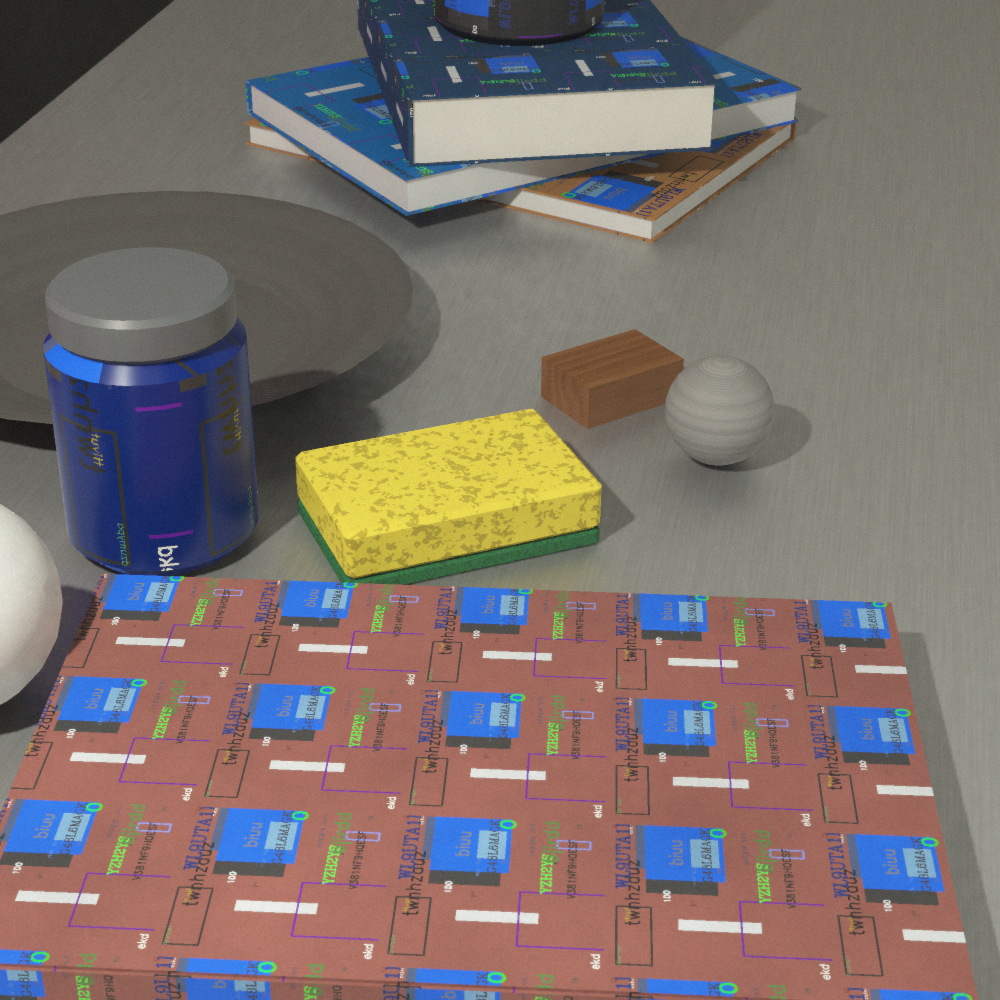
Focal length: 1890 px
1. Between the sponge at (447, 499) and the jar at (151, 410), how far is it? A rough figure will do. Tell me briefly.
Best guess: 102 mm.
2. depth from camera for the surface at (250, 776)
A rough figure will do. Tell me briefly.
511 mm from the camera.
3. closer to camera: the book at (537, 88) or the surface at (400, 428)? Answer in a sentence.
The nearer one is the surface at (400, 428).
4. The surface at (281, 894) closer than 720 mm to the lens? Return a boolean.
True
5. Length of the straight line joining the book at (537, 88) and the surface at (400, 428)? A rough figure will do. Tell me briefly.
About 223 mm.
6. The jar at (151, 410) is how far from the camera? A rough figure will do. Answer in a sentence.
It's 590 mm away.
